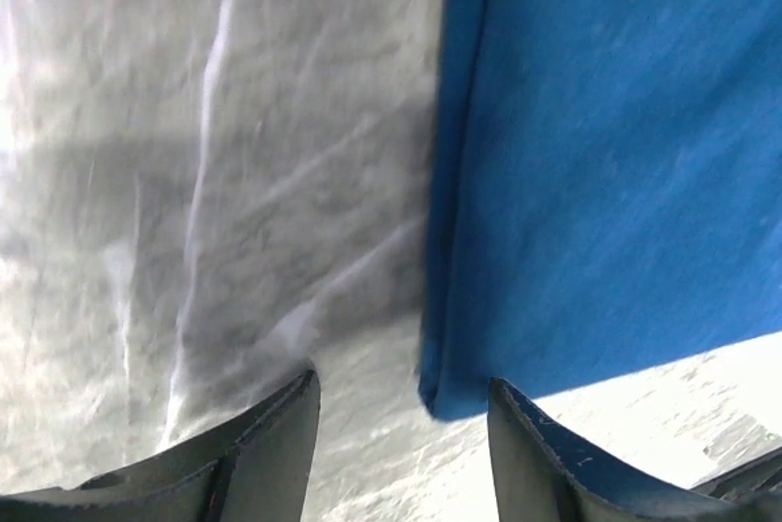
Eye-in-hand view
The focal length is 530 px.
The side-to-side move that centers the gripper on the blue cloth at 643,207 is six centimetres to the right.
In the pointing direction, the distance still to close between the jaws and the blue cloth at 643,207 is three centimetres.
